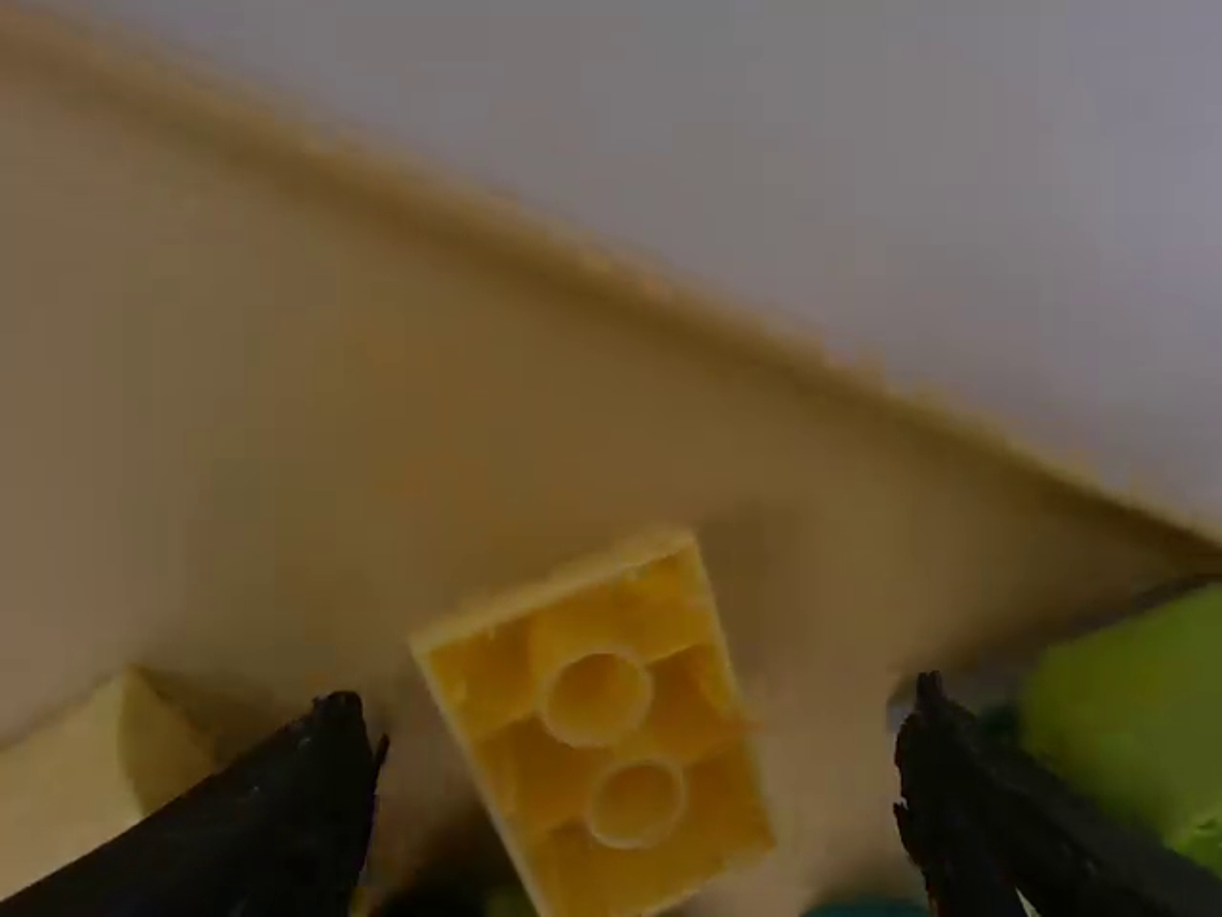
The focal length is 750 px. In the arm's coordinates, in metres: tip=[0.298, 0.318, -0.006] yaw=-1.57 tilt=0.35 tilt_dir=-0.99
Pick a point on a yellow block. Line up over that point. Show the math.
Yellow block: at (594, 696)
Going straight down, the gripper lands at: (631, 736)
Offset right in the picture: about -0.005 m
Offset up in the picture: about 0.007 m
Picture right, in the arm's axes = (cos(yaw), sin(yaw)) = (cos(-1.57), sin(-1.57)) = (0.001, -1.000)
Picture up, in the arm's axes = (-sin(yaw), cos(yaw)) = (1.000, 0.001)
Move = offset right * picture right + offset up * picture up = -0.005 * (0.001, -1.000) + 0.007 * (1.000, 0.001) = (0.007, 0.005) m
New position = tip + move = (0.298, 0.318) + (0.007, 0.005) = (0.305, 0.323) m
Length of the move = sqrt(0.007^2 + 0.005^2) = 0.009 m
Lined up to begin with (within 0.02 m)? 0.009 < 0.02, so yes
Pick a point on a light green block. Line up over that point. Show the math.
Light green block: at (1137, 719)
Going straight down, the gripper lands at: (631, 736)
Offset right in the picture: about 0.063 m
Offset up in the picture: about 0.000 m
Picture right, in the arm's axes = (cos(yaw), sin(yaw)) = (cos(-1.57), sin(-1.57)) = (0.001, -1.000)
Picture up, in the arm's axes = (-sin(yaw), cos(yaw)) = (1.000, 0.001)
Move = offset right * picture right + offset up * picture up = 0.063 * (0.001, -1.000) + 0.000 * (1.000, 0.001) = (0.000, -0.063) m
New position = tip + move = (0.298, 0.318) + (0.000, -0.063) = (0.298, 0.255) m
Length of the move = sqrt(0.000^2 + (-0.063)^2) = 0.063 m
Lined up to begin with (within 0.02 m)? 0.063 >= 0.02, so no
